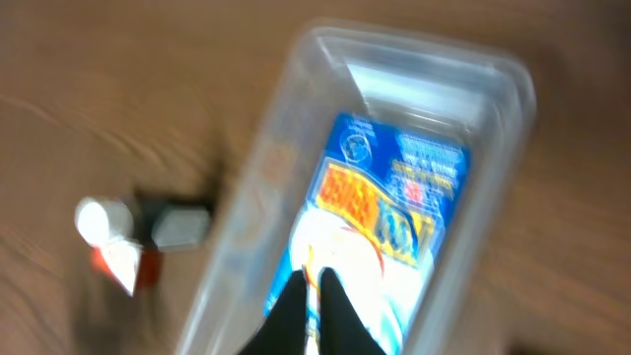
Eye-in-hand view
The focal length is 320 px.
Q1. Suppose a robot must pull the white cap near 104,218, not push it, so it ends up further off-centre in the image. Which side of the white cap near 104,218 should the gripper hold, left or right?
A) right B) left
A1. B

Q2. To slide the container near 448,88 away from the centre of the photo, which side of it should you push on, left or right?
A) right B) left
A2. B

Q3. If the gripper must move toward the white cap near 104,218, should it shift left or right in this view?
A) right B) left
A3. B

